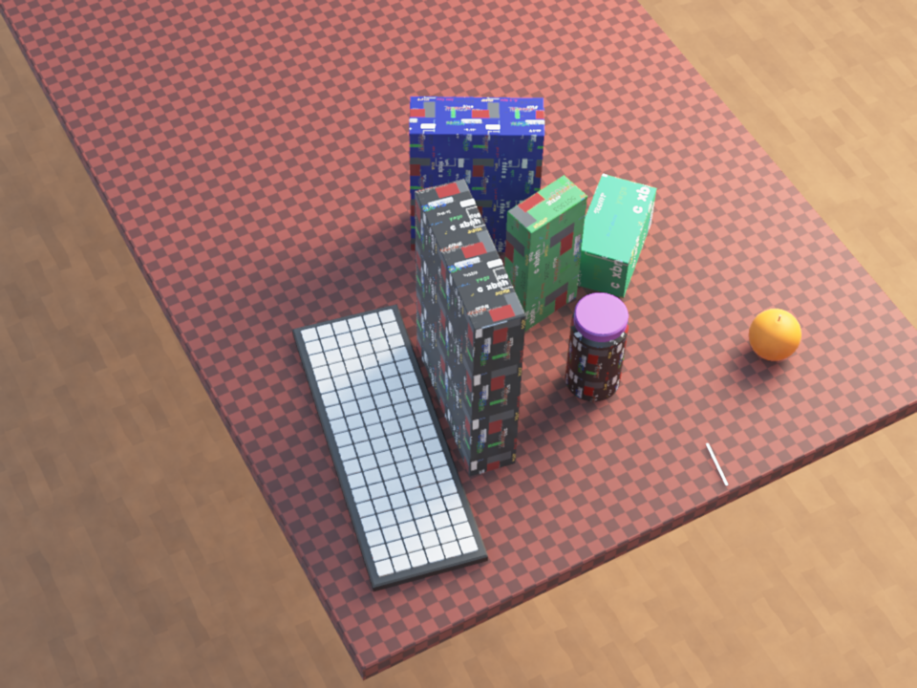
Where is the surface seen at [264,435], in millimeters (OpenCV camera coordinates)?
(-223, 105, 1985)

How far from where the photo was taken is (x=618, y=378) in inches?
78.67

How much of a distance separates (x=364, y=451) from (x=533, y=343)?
0.838ft

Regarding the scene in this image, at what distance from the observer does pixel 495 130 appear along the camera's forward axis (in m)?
1.974

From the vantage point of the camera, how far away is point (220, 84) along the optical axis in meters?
2.304

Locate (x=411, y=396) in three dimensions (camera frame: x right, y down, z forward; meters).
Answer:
(-0.055, 0.060, 1.999)

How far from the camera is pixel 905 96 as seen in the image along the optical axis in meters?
3.364

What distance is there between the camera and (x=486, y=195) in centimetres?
205.6

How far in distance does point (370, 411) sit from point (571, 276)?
292 millimetres

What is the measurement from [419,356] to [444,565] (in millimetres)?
287

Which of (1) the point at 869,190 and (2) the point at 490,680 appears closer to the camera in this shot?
(2) the point at 490,680

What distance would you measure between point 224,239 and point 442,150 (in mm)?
328

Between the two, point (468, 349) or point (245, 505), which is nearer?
point (468, 349)

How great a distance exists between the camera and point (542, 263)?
1985 millimetres

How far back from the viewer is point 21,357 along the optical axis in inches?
117.37

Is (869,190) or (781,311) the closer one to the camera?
(781,311)

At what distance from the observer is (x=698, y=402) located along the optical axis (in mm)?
2018
